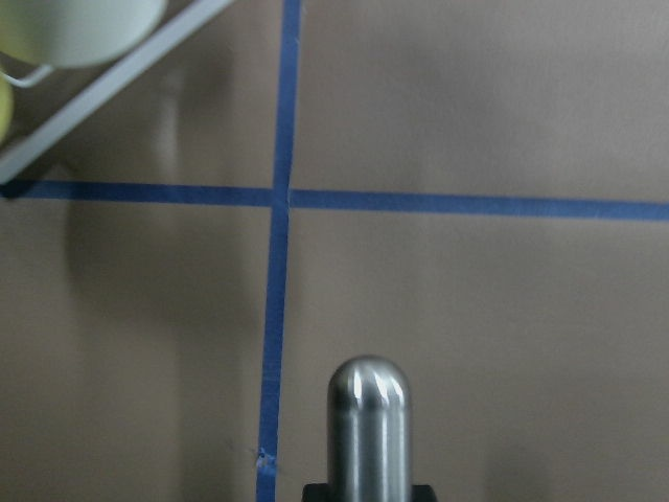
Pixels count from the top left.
Along the viewing direction, how far away is the point at (139, 462)? Use a full sentence. The estimated depth of the point at (139, 462) from the camera is 24.7 centimetres.
What's the as-the-crow-flies distance from the point at (139, 462) to the point at (541, 318)? Use a full sentence. In the real scene, the point at (139, 462) and the point at (541, 318) are separated by 21.5 centimetres, point to point.
From where this photo was taken, how far away is the point at (274, 345)? Use a full sentence. The camera sees the point at (274, 345) at a depth of 24.7 centimetres.
Is the point at (541, 318) more than 10 centimetres from where the picture was taken? Yes
Report the depth value at the point at (21, 454). Tell me briefly. The depth at the point at (21, 454) is 25.1 centimetres.
In this picture, how far from the camera is the point at (264, 324)? Use a full sentence. Measured from the camera, the point at (264, 324) is 24.7 centimetres away.
What's the depth to the point at (203, 185)? Use a full sentence. From the lens, the point at (203, 185) is about 25.2 centimetres away.
What distance separates the point at (498, 364) from the camera? Use a full sentence. Measured from the camera, the point at (498, 364) is 23.9 centimetres away.
